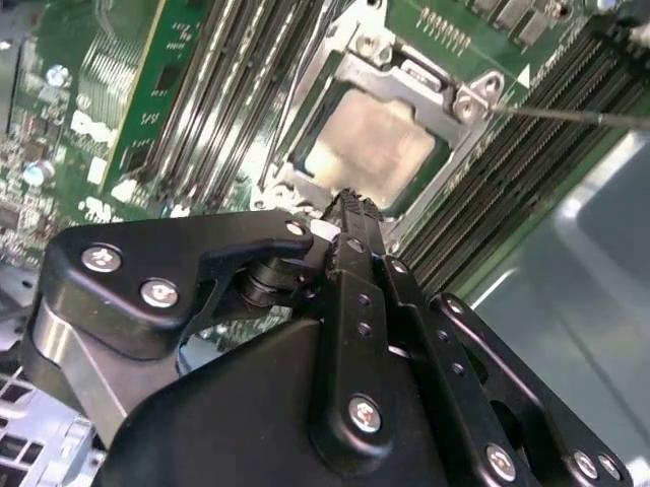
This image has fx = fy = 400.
Hey, which is nearer the camera, pixel 370,300 or the thin lever at 579,115?
Pixel 370,300
How far does the cpu at 381,142 lie from the point of view of this shot? No need to be exact. Say it as you would aloud.
One hundred sixty-two millimetres
How much is the distance from the cpu at 381,142 to the thin lever at 579,115? No need to be exact. Say it as you would aloud.
Eighty millimetres
Give me the range from the camera to pixel 425,245. No need to be exact. Say it as you would aloud.
One hundred ninety-five millimetres
Which would the camera see as farther away: pixel 634,47 or pixel 291,369?
Pixel 634,47
I wonder if pixel 587,209 is further away from the camera than pixel 176,326.
Yes
For the log: distance between pixel 608,356 and pixel 587,209? No need to be exact. Say it as you would aloud.
Sixty-eight millimetres
Can you estimate how far pixel 370,300 is from pixel 634,47? No need to be exact. Say it as you would aloud.
One hundred thirty-four millimetres
